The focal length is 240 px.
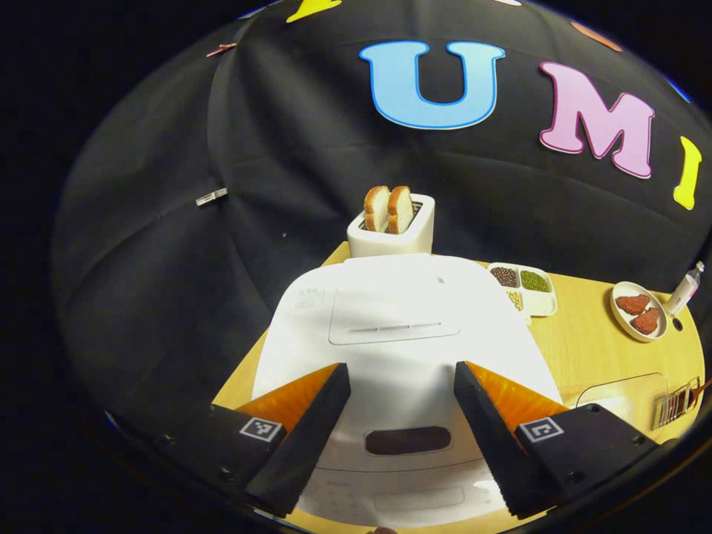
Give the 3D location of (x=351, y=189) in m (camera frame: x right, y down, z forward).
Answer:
(-0.017, -0.231, 0.595)

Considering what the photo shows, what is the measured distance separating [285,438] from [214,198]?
759 millimetres

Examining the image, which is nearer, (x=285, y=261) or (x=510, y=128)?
(x=510, y=128)

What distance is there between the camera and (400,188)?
0.41 meters

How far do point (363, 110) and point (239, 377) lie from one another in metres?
0.69

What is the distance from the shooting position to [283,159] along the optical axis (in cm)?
59.5

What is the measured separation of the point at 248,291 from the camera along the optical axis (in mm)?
821

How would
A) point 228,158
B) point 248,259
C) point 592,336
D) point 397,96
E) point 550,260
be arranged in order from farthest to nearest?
point 248,259, point 228,158, point 550,260, point 397,96, point 592,336

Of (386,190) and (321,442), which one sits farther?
(386,190)

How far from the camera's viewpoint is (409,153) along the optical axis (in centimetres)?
48.4

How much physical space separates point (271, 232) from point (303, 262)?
16.2 cm

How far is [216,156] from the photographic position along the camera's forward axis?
565mm

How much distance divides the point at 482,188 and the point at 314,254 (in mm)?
559

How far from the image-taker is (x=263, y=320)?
884 mm

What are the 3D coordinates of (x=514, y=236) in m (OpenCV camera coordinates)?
(0.387, -0.092, 0.488)

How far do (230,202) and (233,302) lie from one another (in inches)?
15.43

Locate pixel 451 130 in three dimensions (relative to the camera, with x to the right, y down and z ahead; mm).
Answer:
(192, -345, 410)

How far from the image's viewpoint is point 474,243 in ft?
1.82

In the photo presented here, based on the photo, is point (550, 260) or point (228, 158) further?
point (228, 158)

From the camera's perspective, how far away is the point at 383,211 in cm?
42.0

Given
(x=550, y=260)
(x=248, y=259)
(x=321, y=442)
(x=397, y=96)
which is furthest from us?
(x=248, y=259)

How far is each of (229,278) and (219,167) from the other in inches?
16.39

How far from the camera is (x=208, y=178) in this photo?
58.9 centimetres
